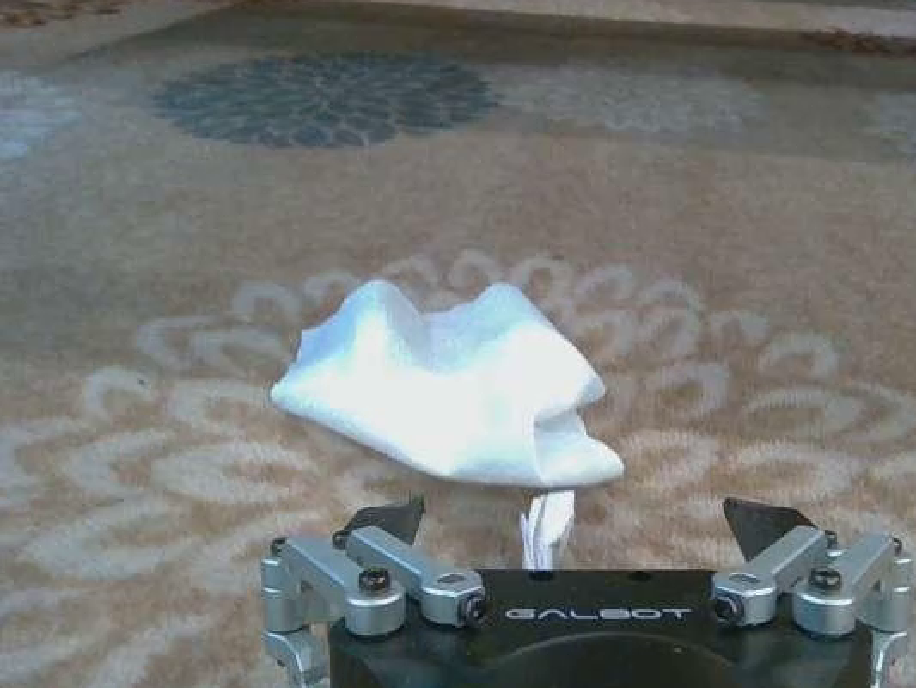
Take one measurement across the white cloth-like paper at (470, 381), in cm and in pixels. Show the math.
True size ≈ 15.5 cm
Opposite edges: (291, 365), (601, 393)
Size in pixels = sqrt((601 - 291)^2 + (393 - 365)^2) = 311 px
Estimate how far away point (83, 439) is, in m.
0.30
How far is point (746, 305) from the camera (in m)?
0.42
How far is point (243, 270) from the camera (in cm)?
42.6
